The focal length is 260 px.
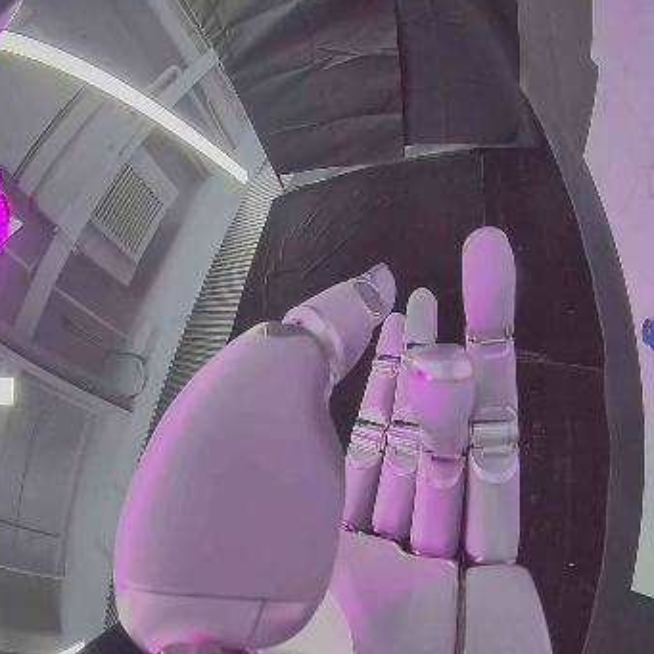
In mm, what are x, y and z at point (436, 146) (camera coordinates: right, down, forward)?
(550, -753, 1181)

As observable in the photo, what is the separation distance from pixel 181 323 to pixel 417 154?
4.842 feet

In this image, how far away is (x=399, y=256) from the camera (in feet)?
3.092

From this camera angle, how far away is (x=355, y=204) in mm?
1148

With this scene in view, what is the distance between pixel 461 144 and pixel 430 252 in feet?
2.178

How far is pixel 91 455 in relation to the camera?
45.81 inches

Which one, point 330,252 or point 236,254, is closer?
point 330,252

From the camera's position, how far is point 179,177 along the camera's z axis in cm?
189.3

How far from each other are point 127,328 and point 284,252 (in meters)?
1.307

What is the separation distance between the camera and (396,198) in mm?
1075

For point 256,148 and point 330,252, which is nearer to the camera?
point 330,252

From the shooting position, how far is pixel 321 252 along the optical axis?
1.101 m

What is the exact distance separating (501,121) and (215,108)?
2.402 metres

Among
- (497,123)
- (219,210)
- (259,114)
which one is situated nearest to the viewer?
(497,123)

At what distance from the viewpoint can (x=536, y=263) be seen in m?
0.734

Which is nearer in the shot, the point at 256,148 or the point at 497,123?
the point at 497,123

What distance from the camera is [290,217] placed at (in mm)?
1288

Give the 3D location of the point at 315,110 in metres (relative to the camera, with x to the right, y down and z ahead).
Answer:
(-0.051, -0.859, 1.149)

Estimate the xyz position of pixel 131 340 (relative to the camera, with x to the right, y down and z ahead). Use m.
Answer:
(-1.354, 0.027, 1.511)

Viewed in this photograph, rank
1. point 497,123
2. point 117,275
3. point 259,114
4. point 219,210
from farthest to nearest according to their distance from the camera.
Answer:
point 219,210 > point 117,275 > point 259,114 > point 497,123

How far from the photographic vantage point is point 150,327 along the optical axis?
4.864 ft

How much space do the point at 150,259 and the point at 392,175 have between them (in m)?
1.717

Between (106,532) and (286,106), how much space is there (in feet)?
6.865
